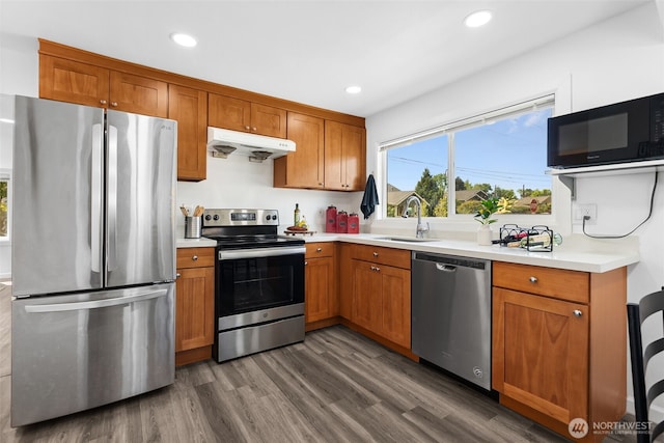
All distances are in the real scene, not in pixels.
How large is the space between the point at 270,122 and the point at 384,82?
118cm

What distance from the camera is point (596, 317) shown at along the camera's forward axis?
5.23 feet

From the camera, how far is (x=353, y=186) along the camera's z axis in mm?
3889

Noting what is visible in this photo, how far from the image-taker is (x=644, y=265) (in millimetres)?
1845

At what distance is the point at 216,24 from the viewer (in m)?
2.04

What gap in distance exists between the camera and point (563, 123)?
1.93m

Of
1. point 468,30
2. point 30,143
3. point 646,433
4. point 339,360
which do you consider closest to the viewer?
point 646,433

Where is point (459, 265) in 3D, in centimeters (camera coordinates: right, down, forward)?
(84, 29, 214)

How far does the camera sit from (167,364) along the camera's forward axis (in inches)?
84.1

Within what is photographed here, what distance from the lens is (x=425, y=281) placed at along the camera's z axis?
7.80 ft

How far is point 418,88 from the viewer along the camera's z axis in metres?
3.04

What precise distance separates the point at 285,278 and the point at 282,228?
0.87 metres

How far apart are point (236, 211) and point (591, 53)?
3.04 metres

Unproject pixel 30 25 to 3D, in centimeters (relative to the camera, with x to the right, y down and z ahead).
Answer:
(-191, -124, 204)

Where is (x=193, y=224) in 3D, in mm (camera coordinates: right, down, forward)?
(-1239, 28, 2887)

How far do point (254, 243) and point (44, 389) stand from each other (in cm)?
152

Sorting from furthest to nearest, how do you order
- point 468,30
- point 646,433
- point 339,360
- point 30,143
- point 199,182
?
1. point 199,182
2. point 339,360
3. point 468,30
4. point 30,143
5. point 646,433

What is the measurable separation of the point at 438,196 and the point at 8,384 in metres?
3.68

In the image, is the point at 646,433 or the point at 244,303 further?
the point at 244,303

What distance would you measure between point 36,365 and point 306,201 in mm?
2676

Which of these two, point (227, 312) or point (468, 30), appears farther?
point (227, 312)

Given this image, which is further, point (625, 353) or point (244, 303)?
point (244, 303)

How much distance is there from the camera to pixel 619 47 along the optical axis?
6.37 ft
